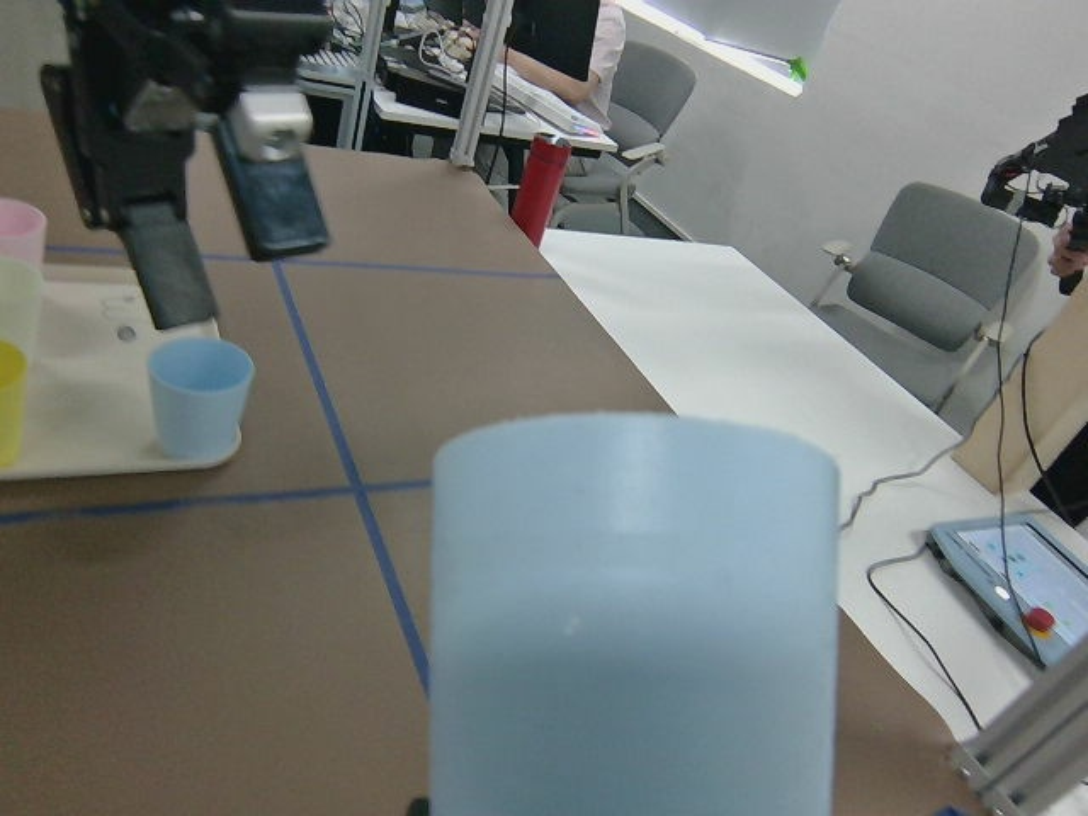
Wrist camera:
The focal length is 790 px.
Question: what length is the cup at (201, 374)
Give it in meters. Answer in a sentence.
Answer: In the real world, the longest dimension of the cup at (201, 374) is about 0.097 m.

Question: Tell me the distance from the camera to the cup at (201, 374). Give it in meters. Answer in a sentence.
Answer: From where the picture was taken, the cup at (201, 374) is about 0.647 m away.

